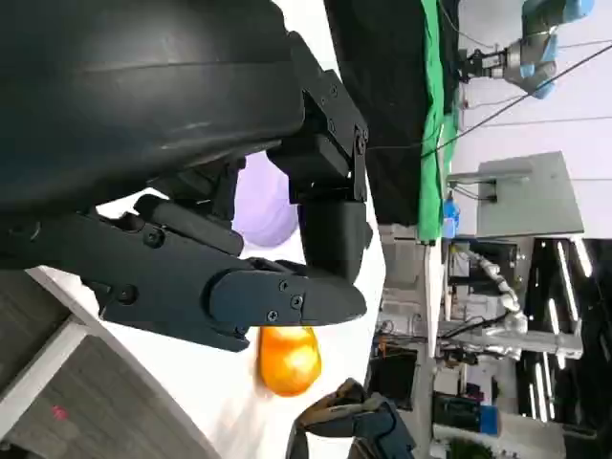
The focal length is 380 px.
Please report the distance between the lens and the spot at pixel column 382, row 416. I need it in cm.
~30.9 cm
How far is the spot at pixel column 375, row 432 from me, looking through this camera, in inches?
~12.1 in
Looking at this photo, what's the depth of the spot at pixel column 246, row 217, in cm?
~33.5 cm
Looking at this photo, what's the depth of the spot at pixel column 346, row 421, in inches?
~12.3 in
